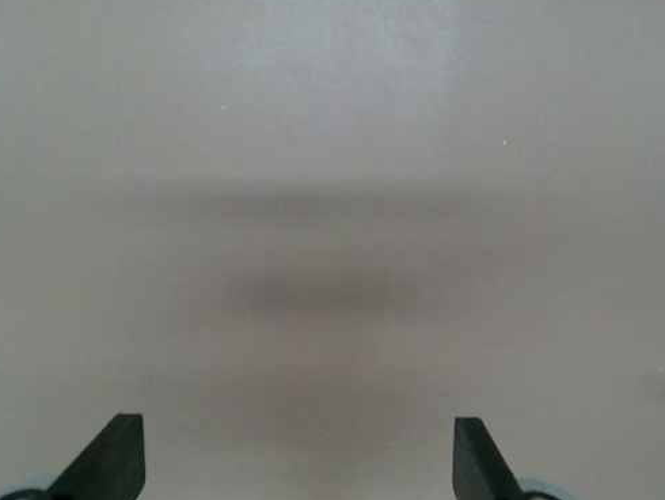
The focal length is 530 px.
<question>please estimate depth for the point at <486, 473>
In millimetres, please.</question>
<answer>Around 120 millimetres.</answer>
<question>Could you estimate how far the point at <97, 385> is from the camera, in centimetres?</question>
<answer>Around 59.5 centimetres.</answer>
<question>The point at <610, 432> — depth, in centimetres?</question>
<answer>Around 60.6 centimetres.</answer>
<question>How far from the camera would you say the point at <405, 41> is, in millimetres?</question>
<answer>Around 486 millimetres.</answer>
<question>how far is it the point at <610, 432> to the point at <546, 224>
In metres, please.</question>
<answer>Around 0.265 metres.</answer>
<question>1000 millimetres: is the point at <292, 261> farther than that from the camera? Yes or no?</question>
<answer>No.</answer>
